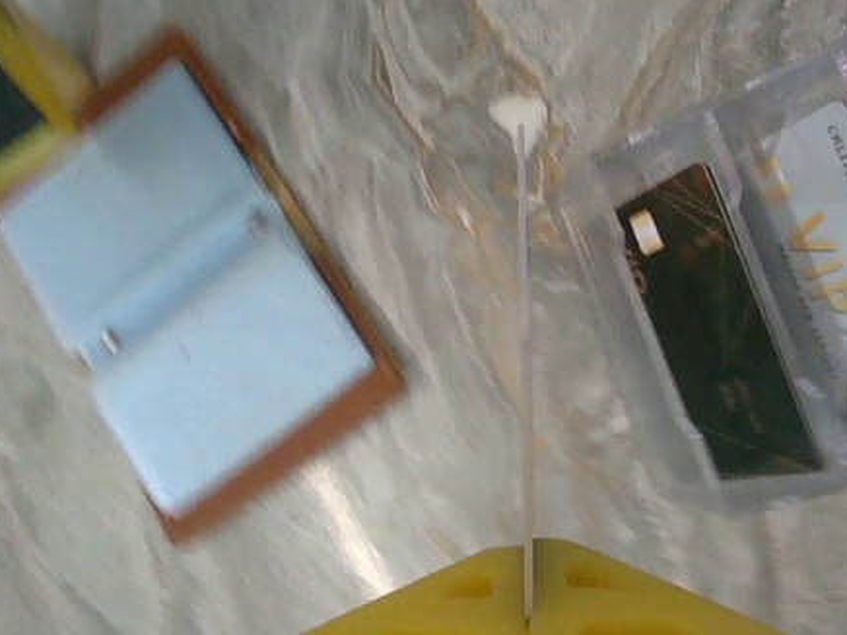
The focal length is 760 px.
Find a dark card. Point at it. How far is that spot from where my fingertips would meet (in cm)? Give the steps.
Where the fingertips would meet: at (527, 581), depth ≈ 9.3 cm
Dark card: at (682, 255), depth ≈ 20.5 cm
Forward = object depth − fingertip depth = 20.5 − 9.3 = 11.2 cm
Right of the fingertips ≈ 4.3 cm
Down from the fingertips ≈ -4.6 cm
Straight-line distance = √(forward² + right² + down²) = √(11.2² + 4.3² + (-4.6)²) = 12.8 cm
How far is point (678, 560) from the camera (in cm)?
24.2
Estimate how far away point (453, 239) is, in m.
0.258
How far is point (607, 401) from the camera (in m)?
0.247
